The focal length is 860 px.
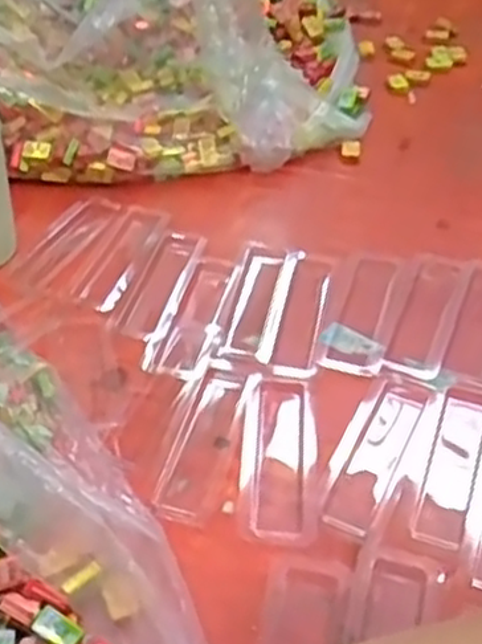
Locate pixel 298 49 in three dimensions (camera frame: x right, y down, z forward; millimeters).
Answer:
(61, -298, 959)

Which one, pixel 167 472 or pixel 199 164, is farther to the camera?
pixel 199 164

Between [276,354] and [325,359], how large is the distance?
3.5cm

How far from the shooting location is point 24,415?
562mm

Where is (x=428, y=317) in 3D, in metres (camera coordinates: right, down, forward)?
(0.144, -0.003, 0.694)

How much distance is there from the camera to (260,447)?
564 millimetres

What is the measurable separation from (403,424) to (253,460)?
10.7 centimetres

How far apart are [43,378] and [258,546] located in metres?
0.195

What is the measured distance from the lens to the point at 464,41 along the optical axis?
994 millimetres

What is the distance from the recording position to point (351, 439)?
1.872 ft

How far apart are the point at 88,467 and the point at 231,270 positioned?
228mm

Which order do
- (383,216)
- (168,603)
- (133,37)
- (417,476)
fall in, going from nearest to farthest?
(168,603), (417,476), (383,216), (133,37)

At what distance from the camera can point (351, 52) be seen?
95.5cm

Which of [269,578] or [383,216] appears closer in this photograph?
[269,578]

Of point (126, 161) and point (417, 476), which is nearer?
point (417, 476)

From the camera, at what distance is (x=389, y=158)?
83.8cm

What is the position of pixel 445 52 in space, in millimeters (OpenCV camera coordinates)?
(220, -293, 971)

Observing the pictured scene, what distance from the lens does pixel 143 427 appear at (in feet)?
1.941

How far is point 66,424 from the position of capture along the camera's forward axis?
0.563 m

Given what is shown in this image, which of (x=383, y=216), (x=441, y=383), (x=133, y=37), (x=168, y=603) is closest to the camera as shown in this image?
(x=168, y=603)

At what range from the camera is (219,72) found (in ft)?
2.572

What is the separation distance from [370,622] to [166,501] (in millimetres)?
142
